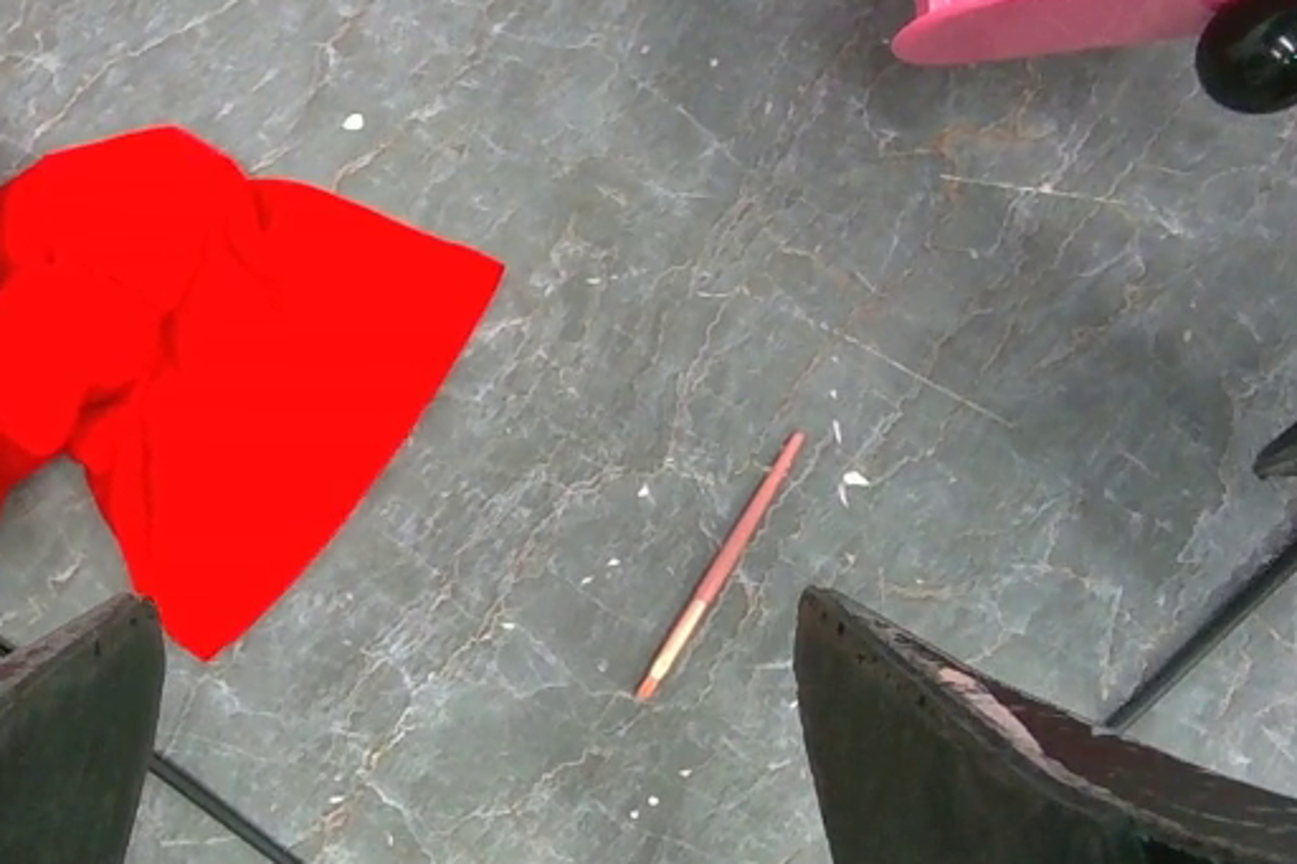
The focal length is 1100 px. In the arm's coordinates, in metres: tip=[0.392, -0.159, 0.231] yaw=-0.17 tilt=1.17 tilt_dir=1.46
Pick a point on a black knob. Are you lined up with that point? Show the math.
Black knob: pixel (1272, 36)
Going straight down, the gripper lands at: (567, 722)
Offset right in the image: about 0.181 m
Offset up in the image: about 0.150 m
Image right, in the arm's axes = (cos(yaw), sin(yaw)) = (cos(-0.17), sin(-0.17)) = (0.986, -0.169)
Image up, in the arm's axes = (-sin(yaw), cos(yaw)) = (0.169, 0.986)
Move = offset right * image right + offset up * image up = 0.181 * (0.986, -0.169) + 0.150 * (0.169, 0.986) = (0.204, 0.117) m
Goal = tip + move = (0.392, -0.159) + (0.204, 0.117) = (0.596, -0.042) m
Length of the move = sqrt(0.204^2 + 0.117^2) = 0.235 m
Lined up (within 0.02 m)? 0.235 >= 0.02, so no
